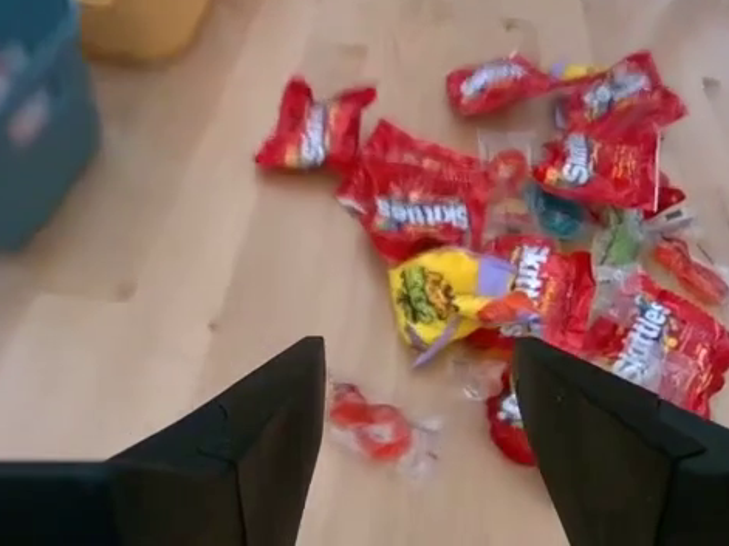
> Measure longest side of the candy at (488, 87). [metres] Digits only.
0.071
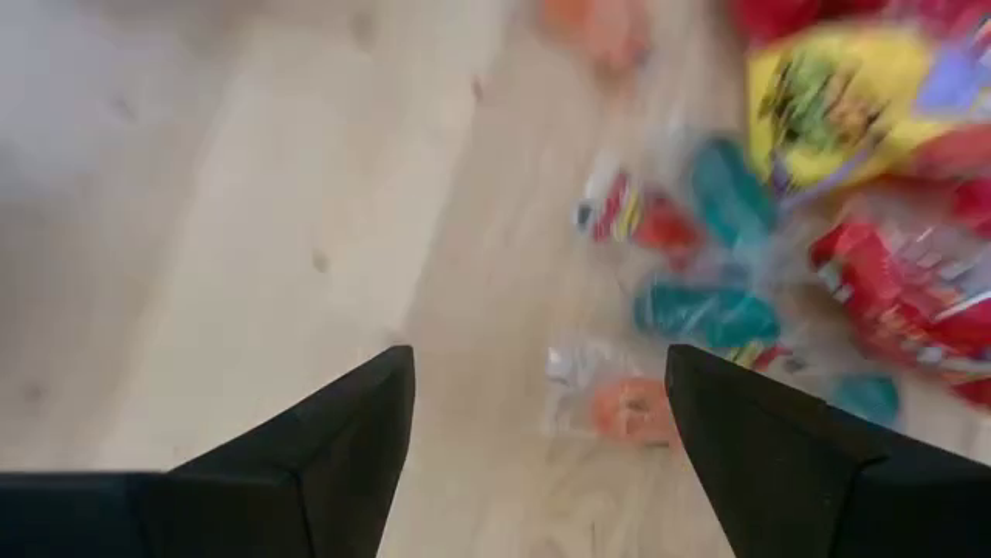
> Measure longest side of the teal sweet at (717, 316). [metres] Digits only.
0.046
